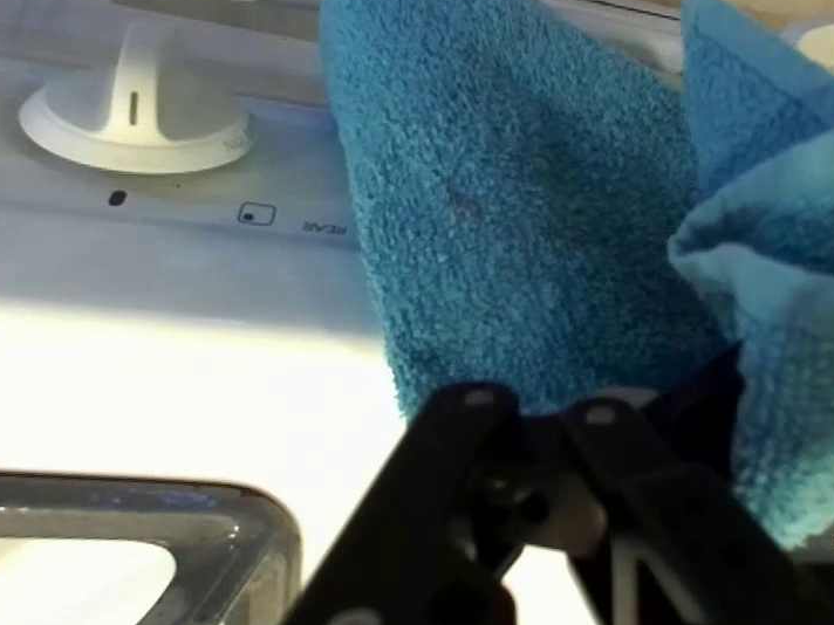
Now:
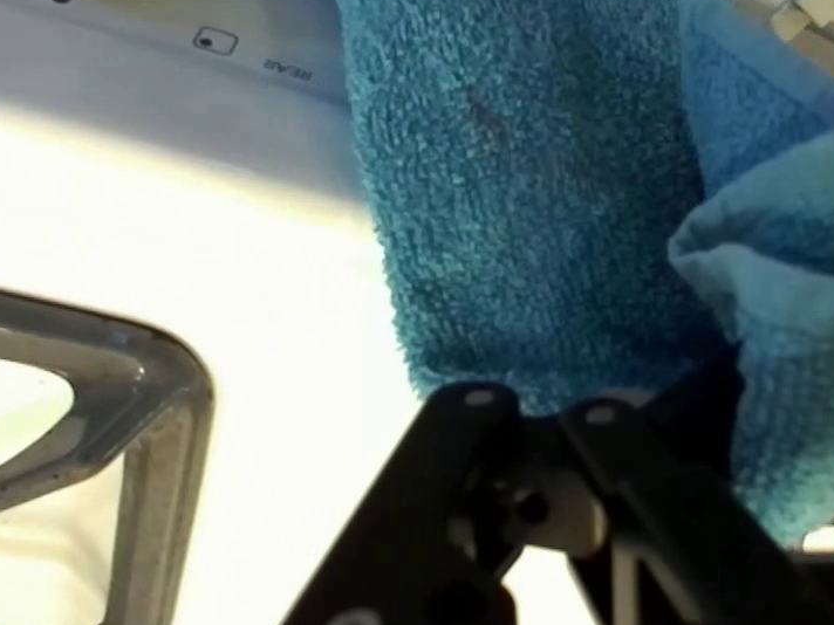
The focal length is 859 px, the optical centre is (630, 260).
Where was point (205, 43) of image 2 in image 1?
[248, 218]
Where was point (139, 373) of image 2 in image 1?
[234, 531]
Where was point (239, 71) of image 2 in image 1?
[280, 237]
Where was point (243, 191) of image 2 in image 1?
[311, 347]
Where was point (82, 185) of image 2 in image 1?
[167, 368]
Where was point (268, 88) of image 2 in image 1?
[313, 248]
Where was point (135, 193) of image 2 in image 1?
[215, 367]
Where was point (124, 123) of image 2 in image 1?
[198, 305]
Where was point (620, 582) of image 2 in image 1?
on the gripper
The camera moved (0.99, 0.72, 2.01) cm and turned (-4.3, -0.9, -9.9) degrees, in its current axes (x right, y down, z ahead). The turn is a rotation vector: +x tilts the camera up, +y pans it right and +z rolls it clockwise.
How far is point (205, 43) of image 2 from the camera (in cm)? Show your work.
In image 1: (248, 218)
Lens distortion: small
Corrected for the turn = (248, 218) rotated by (4.3, 0.9, 9.9) degrees = (279, 90)
Parallax in x = 279 - 205 = 74 px
Pixels from centre = 279 - 630 = -351 px
Depth = (focal length * move right - pixels from centre * move ahead) / parallax = (859 * 0.99 - (-351) * 2.01) / 74 = (850.41 - (-705.51)) / 74 = 1555.92 / 74 = 21.0 cm
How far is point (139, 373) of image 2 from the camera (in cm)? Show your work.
In image 1: (234, 531)
Lens distortion: small
Corrected for the turn = (234, 531) rotated by (4.3, 0.9, 9.9) degrees = (223, 392)
Parallax in x = 223 - 139 = 84 px
Pixels from centre = 223 - 630 = -407 px
Depth = (focal length * move right - pixels from centre * move ahead) / parallax = (859 * 0.99 - (-407) * 2.01) / 84 = (850.41 - (-818.07)) / 84 = 1668.48 / 84 = 19.9 cm
